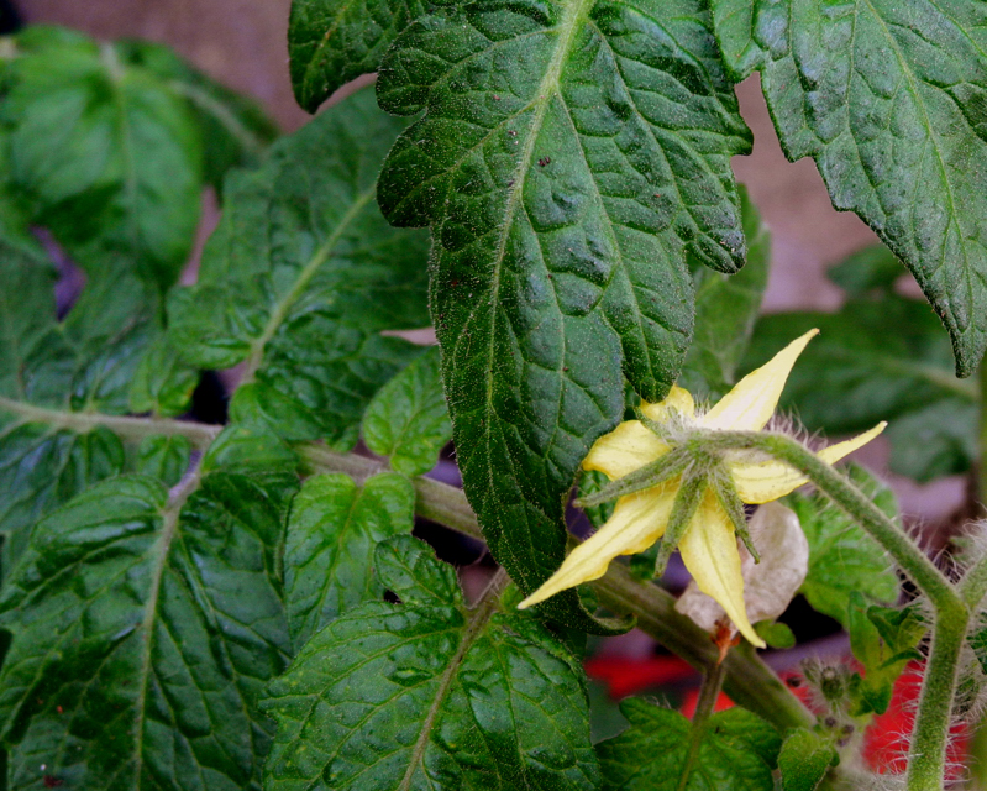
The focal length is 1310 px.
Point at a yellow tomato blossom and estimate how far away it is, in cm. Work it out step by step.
Position in the image: (709, 513)
Edge pixels: (521, 607), (815, 333)
Size in the image = √((815 - 521)² + (607 - 333)²) = 402 px
True size ≈ 3.2 cm
Depth = focal length · true size / size in the image = 1310 · 3.2 / 402 = 10.4 cm
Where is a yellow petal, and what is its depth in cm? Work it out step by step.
Position in the image: (613, 540)
Edge pixels: (519, 608), (678, 482)
Size in the image = √((678 - 519)² + (608 - 482)²) = 203 px
True size ≈ 1.6 cm
Depth = focal length · true size / size in the image = 1310 · 1.6 / 203 = 10.3 cm
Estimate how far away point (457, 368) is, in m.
0.106
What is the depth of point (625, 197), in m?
0.105
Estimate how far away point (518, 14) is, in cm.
11.0
